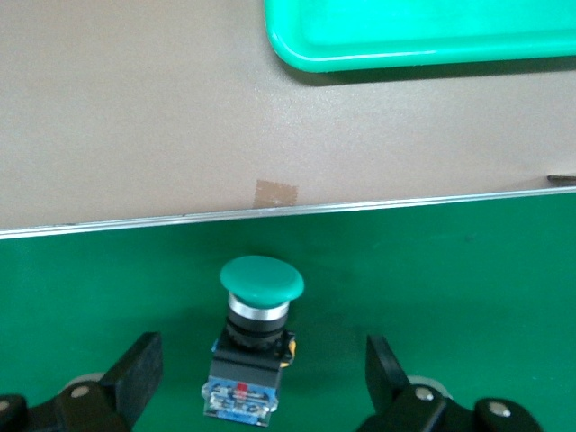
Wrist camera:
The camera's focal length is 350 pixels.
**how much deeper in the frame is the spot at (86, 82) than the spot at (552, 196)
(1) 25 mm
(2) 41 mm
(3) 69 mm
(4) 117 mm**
(3)

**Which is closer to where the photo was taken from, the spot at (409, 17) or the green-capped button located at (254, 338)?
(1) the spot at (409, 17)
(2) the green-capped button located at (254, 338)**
(2)

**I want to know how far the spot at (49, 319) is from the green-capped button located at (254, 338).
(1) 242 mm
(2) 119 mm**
(2)

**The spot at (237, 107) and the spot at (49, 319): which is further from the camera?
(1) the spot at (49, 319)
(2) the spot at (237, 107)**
(2)

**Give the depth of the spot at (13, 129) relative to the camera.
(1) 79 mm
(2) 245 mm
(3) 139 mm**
(2)

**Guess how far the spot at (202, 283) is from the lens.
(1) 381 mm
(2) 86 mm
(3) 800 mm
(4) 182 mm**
(4)

